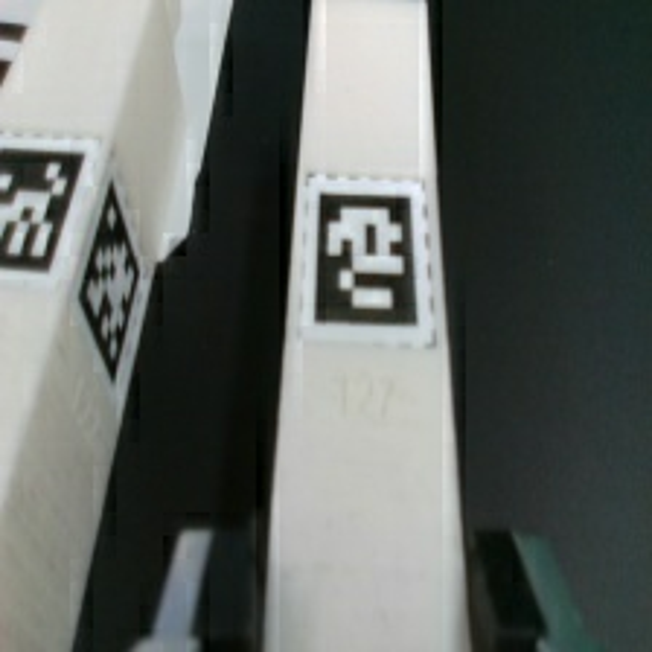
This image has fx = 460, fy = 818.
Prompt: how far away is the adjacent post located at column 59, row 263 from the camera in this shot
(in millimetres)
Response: 91 mm

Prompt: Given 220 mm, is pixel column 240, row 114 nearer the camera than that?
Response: Yes

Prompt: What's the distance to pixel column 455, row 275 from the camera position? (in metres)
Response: 0.129 m

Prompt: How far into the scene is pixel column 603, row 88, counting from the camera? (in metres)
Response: 0.156 m

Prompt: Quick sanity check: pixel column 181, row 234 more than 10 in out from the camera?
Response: No

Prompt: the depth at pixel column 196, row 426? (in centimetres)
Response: 11.2 cm

